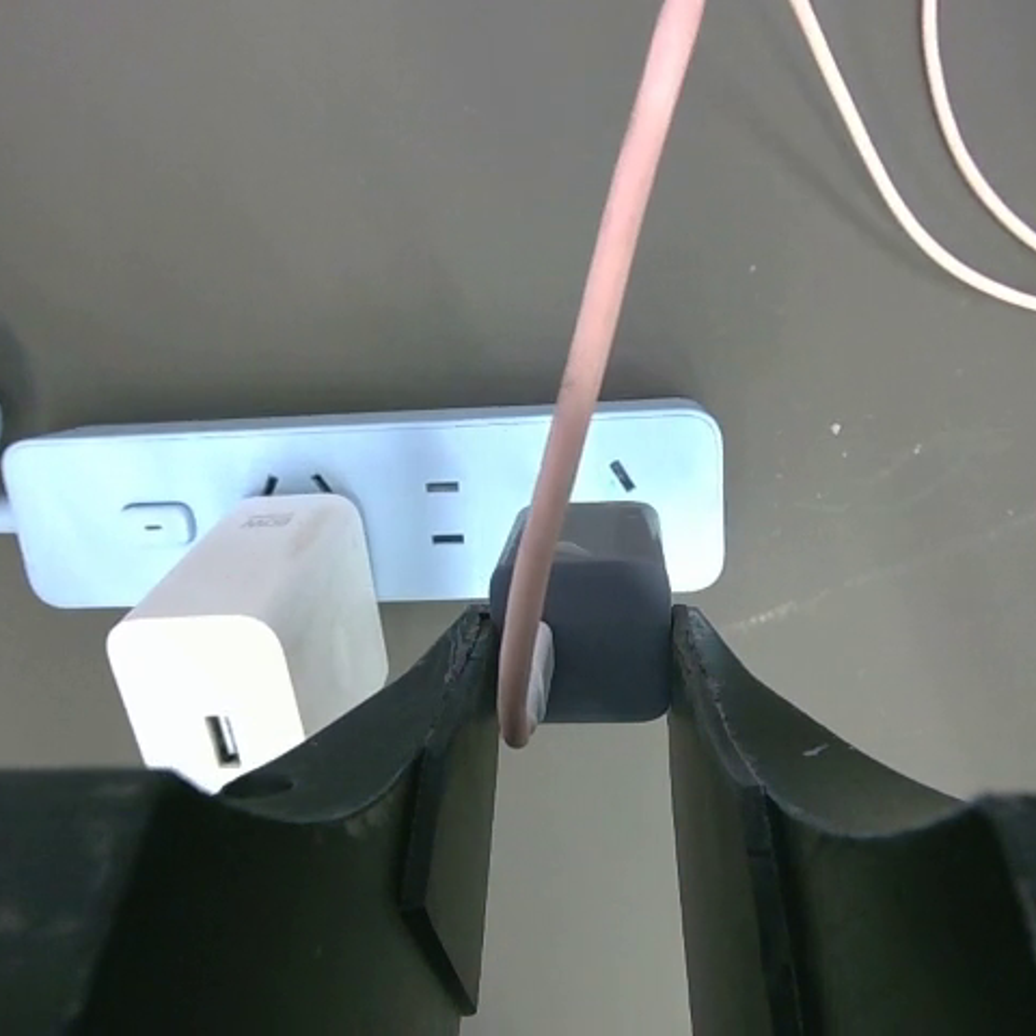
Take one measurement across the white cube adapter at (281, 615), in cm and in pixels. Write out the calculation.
Physical size ≈ 6.0 cm
Endpoints: (130, 715), (368, 559)
Size in the image = √((368 − 130)² + (715 − 559)²) = 285 px
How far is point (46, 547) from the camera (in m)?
0.204
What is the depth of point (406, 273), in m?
0.208
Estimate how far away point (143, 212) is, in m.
0.207
